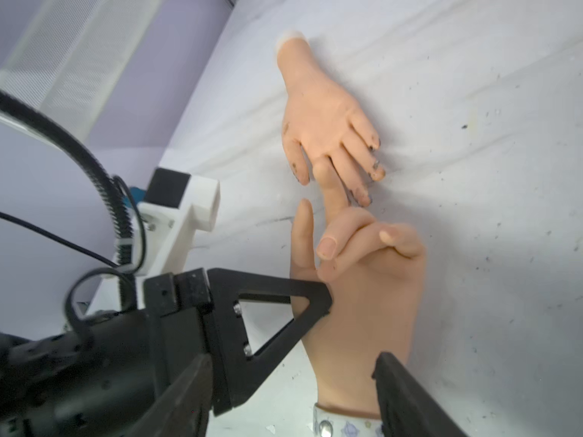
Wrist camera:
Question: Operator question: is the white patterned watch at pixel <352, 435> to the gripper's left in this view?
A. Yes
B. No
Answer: B

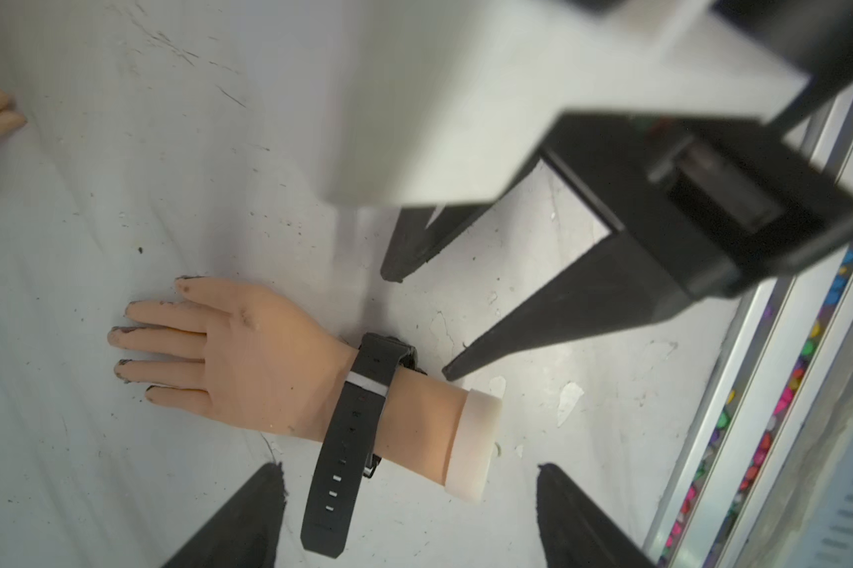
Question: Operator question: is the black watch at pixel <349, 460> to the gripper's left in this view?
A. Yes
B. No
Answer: A

